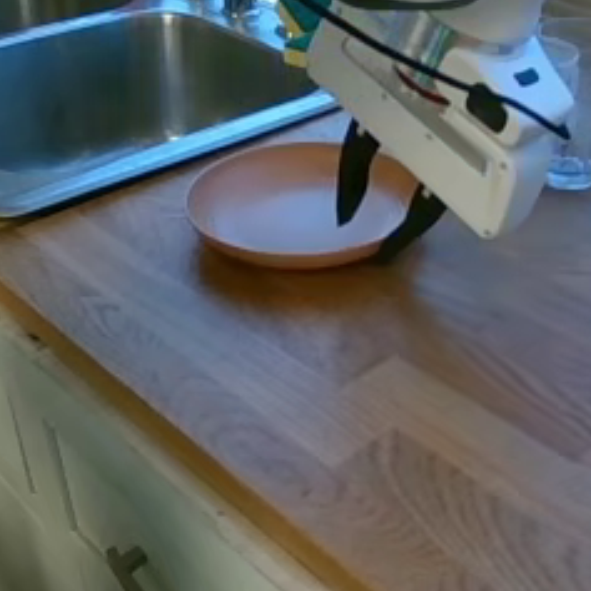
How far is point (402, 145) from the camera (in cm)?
67.1
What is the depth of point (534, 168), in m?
0.615
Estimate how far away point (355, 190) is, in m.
0.735
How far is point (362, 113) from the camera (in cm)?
68.7
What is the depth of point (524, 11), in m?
0.578
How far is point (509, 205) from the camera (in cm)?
62.1
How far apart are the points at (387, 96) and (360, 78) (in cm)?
2.7
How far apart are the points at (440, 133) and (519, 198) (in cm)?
7.2
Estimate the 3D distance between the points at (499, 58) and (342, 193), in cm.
19.3
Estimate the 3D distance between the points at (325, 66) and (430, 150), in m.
0.106
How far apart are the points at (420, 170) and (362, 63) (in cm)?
8.4
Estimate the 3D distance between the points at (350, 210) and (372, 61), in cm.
13.1
